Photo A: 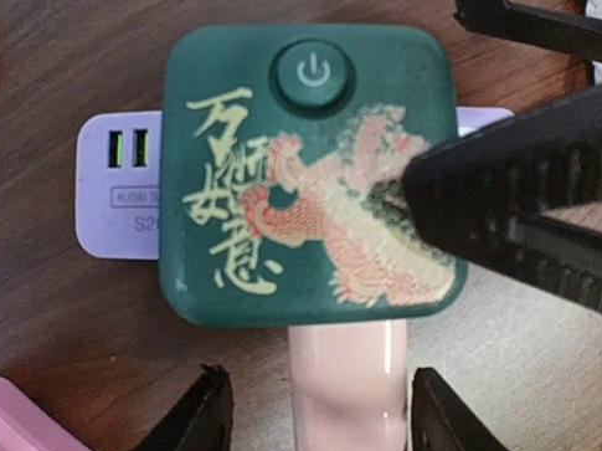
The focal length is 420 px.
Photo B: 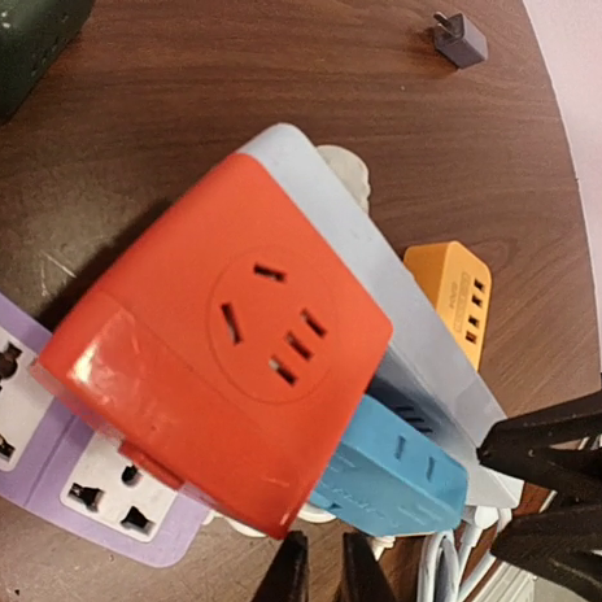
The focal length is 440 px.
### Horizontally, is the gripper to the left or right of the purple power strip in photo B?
Right.

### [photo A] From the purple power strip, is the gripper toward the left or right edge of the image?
Right.

